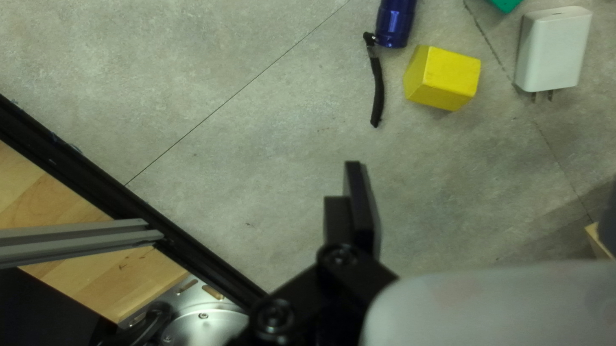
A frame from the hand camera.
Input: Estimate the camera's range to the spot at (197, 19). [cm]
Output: 30.2 cm
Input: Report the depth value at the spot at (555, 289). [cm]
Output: 7.6 cm
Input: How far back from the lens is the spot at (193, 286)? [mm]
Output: 450 mm
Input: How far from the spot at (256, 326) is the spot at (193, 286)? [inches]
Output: 14.9 in
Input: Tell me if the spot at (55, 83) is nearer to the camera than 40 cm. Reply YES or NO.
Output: YES
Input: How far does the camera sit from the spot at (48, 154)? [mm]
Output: 339 mm
